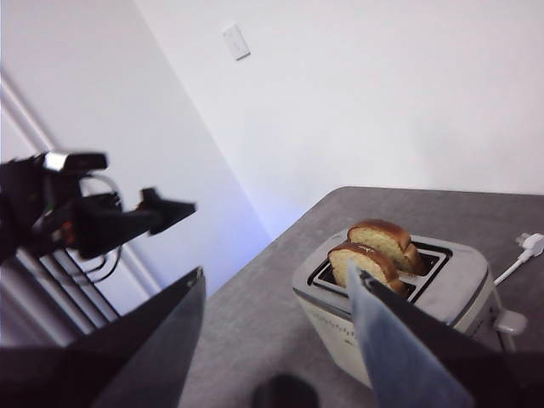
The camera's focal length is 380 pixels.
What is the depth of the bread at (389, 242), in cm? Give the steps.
Real span ≈ 9.7 cm
Endpoints: (357, 223), (422, 261)
Apparent span = √((422 - 357)² + (261 - 223)²) = 75 px
Distance = focal length · real span / apparent span = 380 · 9.7 / 75 = 49.1 cm
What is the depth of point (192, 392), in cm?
72.8
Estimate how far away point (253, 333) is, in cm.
79.5
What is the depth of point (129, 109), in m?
1.520
